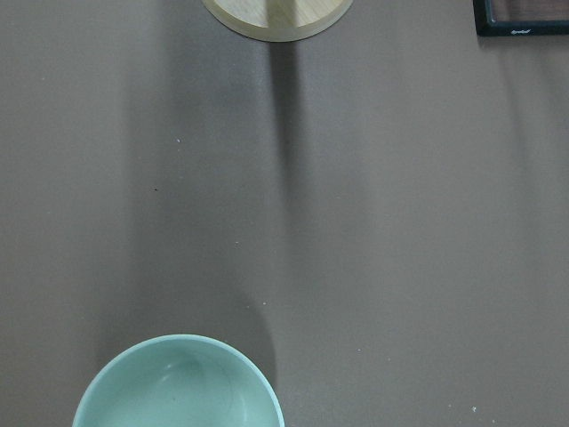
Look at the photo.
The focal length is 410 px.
[INFO] measured depth of point (237, 114) (cm): 34.3
[INFO] sensor-to-point (27, 44) distance (cm): 34.3
[INFO] point (317, 301) depth value (cm): 32.8
[INFO] point (108, 371) z distance from camera (cm): 26.2
[INFO] point (316, 385) depth (from camera) (cm): 32.0
